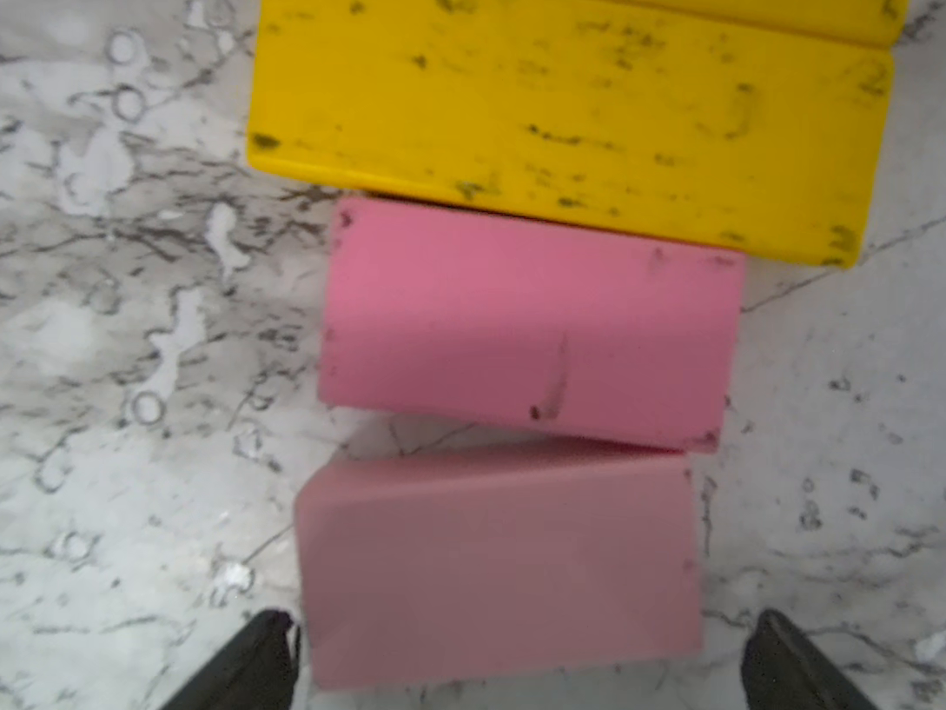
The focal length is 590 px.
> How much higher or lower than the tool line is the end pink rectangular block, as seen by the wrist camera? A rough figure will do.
2 cm up.
